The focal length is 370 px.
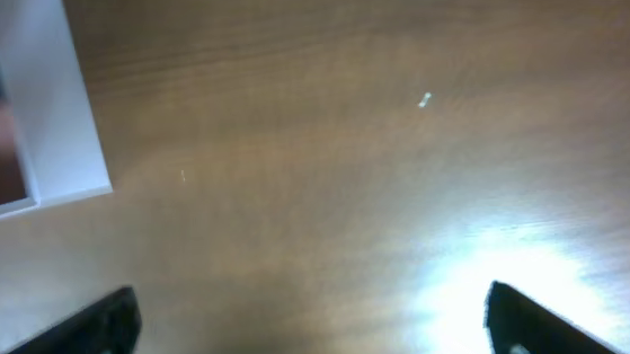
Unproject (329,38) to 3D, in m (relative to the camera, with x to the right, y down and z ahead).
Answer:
(0.012, -0.117, 0.309)

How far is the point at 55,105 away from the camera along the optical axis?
0.27 meters

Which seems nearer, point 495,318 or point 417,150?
point 495,318

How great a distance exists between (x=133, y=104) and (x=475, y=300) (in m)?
0.35

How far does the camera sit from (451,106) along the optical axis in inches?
12.40

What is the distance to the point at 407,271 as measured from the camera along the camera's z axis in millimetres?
327

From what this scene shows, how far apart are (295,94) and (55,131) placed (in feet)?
0.61

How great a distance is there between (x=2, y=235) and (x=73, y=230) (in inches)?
2.67

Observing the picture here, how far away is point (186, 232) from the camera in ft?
1.06

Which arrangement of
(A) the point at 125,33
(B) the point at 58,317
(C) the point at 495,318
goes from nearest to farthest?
(C) the point at 495,318 < (A) the point at 125,33 < (B) the point at 58,317

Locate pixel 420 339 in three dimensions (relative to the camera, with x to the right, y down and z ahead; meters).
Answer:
(0.095, 0.146, 0.333)

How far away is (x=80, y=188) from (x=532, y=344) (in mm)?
302

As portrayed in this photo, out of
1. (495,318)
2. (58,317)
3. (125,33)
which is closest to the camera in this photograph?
(495,318)

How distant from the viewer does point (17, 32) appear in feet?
0.79

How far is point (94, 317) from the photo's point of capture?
0.245ft

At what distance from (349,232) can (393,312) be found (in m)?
0.08

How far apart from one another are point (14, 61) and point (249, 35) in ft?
0.56

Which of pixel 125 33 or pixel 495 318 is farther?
pixel 125 33

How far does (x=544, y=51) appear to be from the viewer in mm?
312

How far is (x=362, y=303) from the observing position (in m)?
0.33

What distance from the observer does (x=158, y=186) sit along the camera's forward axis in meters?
0.32

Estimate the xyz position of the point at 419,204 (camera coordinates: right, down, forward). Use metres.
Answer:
(0.090, 0.024, 0.322)
